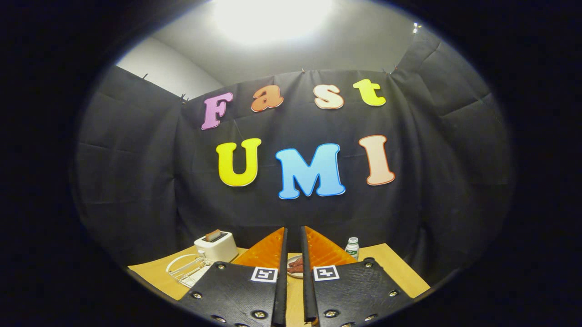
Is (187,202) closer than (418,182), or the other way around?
(418,182)

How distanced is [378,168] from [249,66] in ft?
8.605

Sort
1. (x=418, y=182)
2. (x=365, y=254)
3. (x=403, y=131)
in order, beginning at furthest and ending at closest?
(x=403, y=131)
(x=418, y=182)
(x=365, y=254)

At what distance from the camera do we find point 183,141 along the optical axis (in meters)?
0.900

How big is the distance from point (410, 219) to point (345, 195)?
1.516ft

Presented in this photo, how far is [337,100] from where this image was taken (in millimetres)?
803

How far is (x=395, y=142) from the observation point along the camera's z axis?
71.0cm

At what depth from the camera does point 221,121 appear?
89.4 centimetres

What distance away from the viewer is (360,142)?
29.39 inches

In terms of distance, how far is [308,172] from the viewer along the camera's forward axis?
77.0cm

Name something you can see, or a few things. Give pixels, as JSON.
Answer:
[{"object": "bench", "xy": [400, 268]}]

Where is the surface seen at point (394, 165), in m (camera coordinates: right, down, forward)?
(0.545, -0.022, 0.696)

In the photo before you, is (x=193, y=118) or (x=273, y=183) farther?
(x=193, y=118)

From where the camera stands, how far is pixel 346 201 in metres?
0.719

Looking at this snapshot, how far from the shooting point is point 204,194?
2.705ft

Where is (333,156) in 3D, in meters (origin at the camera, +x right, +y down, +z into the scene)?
(0.195, -0.075, 0.762)

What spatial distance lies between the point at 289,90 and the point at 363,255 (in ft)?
3.875

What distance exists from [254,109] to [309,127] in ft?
1.301
